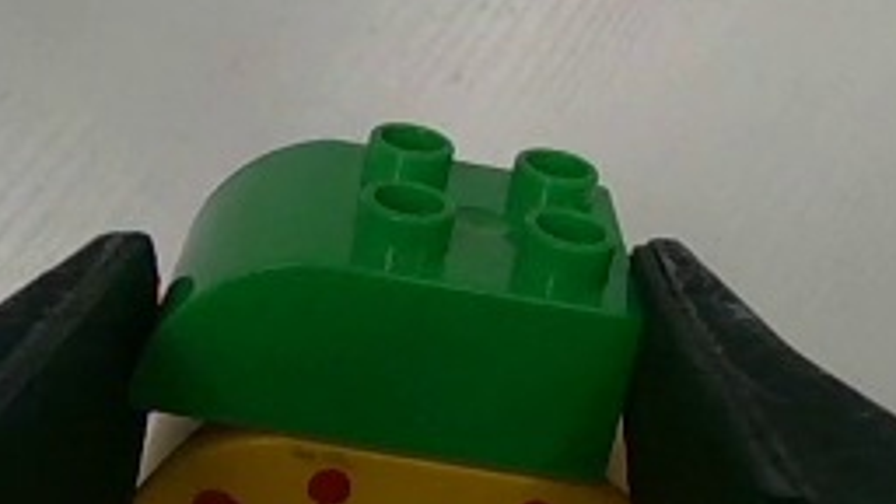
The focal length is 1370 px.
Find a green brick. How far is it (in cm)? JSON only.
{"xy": [383, 295], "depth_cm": 12.5}
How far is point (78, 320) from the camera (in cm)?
11.8
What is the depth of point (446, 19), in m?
0.30
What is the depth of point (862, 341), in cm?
29.0
